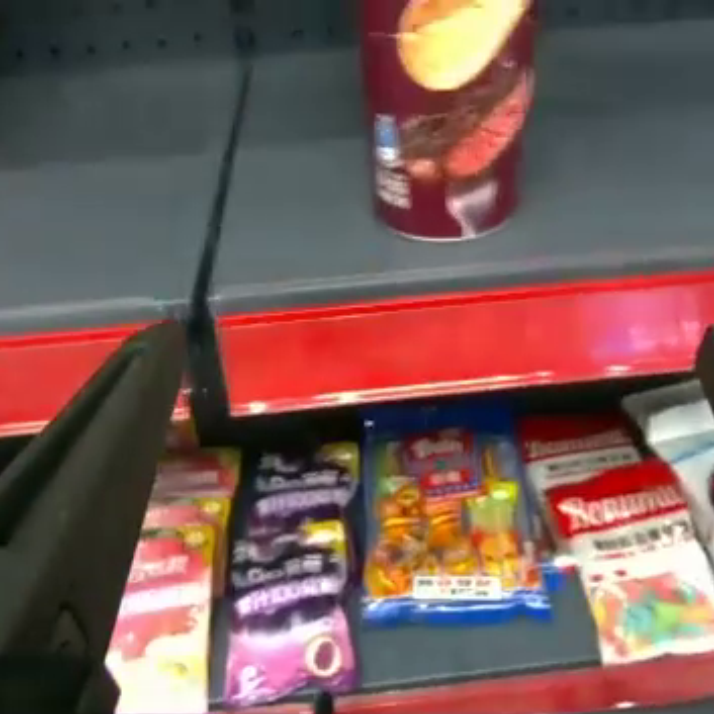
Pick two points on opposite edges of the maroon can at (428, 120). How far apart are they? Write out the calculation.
Physical size ≈ 6.1 cm
Edge pixels: (371, 120), (526, 120)
Apparent size = 526 - 371 = 155 px
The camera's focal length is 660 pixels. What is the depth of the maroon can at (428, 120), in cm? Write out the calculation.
Distance from the camera = focal length * physical size / apparent size = 660 * 6.1 / 155 = 26.0 cm
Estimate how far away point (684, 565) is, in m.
0.59
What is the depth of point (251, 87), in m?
0.44
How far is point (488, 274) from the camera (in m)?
0.26
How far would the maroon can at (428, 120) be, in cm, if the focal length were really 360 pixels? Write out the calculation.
Distance from the camera = focal length * physical size / apparent size = 360 * 6.1 / 155 = 14.2 cm
